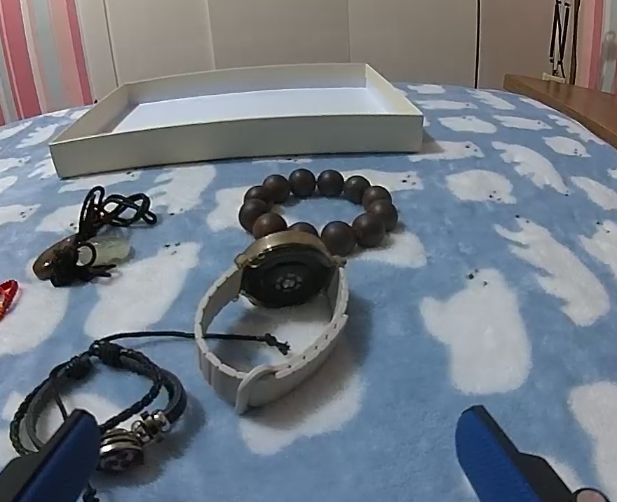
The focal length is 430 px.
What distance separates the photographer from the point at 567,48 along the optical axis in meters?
1.004

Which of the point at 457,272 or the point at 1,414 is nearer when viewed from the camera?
the point at 1,414

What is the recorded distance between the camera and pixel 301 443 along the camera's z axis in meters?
0.141

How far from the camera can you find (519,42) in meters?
1.164

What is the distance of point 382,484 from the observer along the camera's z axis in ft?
0.416

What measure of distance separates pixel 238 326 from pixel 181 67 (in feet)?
3.998

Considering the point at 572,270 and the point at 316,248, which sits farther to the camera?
the point at 572,270

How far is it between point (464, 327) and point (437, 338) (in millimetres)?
16

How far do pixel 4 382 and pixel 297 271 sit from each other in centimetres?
14.7

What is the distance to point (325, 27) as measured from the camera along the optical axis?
3.808 ft

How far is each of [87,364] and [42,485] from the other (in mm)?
103

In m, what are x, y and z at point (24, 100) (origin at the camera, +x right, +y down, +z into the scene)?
(-1.383, -0.782, 1.710)

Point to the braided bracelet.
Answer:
(106, 405)

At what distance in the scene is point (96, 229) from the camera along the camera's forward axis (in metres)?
0.256

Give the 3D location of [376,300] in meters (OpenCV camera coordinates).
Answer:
(0.033, 0.024, 0.205)

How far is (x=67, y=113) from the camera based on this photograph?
565 mm

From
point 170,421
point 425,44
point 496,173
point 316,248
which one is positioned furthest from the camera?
point 425,44

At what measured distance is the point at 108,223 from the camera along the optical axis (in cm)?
26.4
